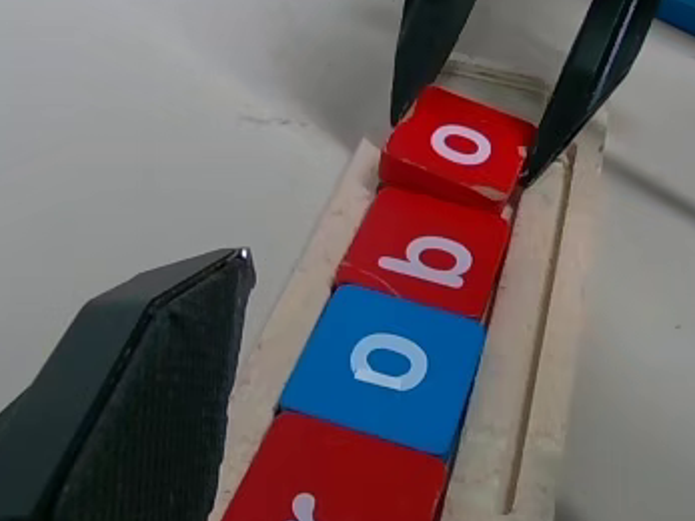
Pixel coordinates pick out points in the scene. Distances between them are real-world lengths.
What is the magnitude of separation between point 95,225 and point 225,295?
0.330ft

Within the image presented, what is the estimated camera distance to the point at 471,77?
22.7cm

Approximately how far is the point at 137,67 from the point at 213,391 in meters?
0.162

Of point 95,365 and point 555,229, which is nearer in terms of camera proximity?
point 95,365

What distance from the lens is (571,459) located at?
146mm

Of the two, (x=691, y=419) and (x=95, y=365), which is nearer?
(x=95, y=365)

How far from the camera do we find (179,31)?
24.3cm

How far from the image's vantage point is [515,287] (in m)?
0.174

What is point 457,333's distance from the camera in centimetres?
15.5

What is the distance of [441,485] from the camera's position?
132 mm

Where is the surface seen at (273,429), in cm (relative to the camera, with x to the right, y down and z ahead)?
(-1.2, 2.9, 14.0)

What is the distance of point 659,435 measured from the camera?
0.149 m

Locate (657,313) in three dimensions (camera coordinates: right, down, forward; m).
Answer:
(0.070, 0.012, 0.171)

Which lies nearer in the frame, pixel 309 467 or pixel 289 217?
pixel 309 467

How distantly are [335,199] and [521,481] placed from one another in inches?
3.27

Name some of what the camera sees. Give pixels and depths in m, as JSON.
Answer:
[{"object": "long pale wooden tray", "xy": [541, 409], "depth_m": 0.152}]

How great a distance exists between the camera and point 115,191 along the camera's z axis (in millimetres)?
194

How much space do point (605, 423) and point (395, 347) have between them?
0.044 m
